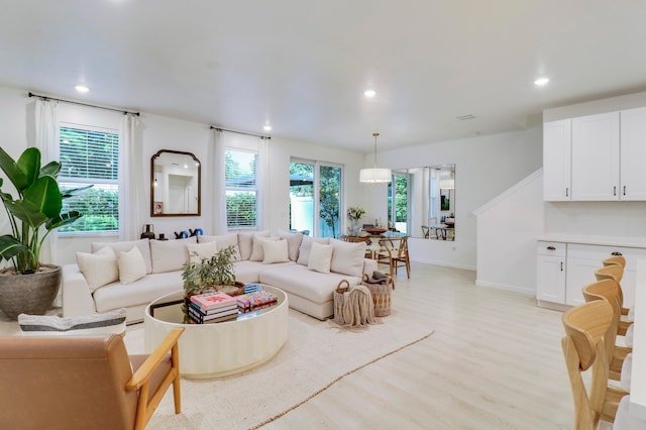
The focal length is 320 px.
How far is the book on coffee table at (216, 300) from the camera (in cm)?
261.1
